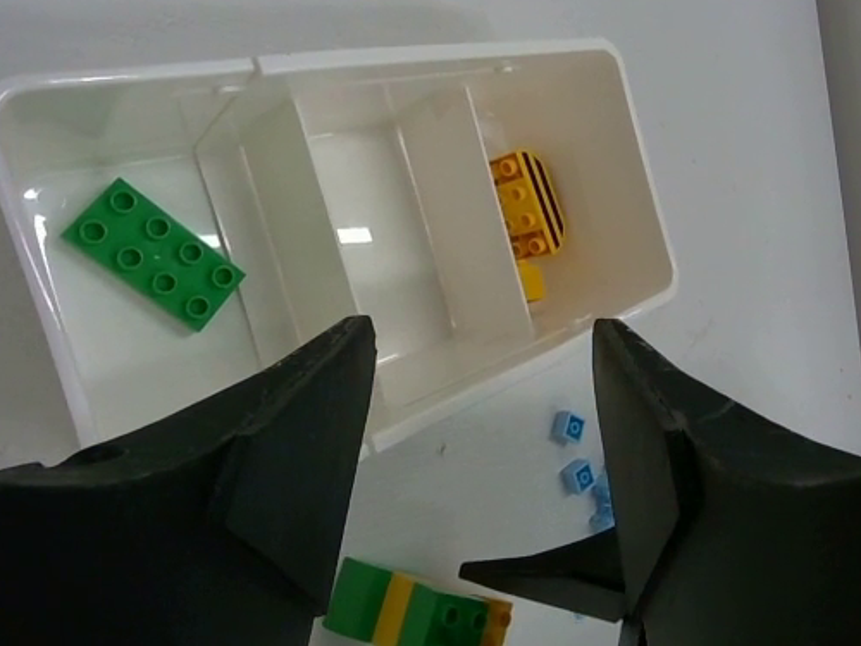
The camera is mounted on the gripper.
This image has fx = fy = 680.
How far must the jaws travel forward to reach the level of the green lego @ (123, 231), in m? 0.09
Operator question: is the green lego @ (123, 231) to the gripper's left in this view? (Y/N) Y.
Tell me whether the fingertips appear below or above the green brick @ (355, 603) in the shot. Above.
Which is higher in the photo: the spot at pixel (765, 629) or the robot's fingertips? The robot's fingertips.
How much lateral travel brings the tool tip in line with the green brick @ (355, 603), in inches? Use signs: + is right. -3
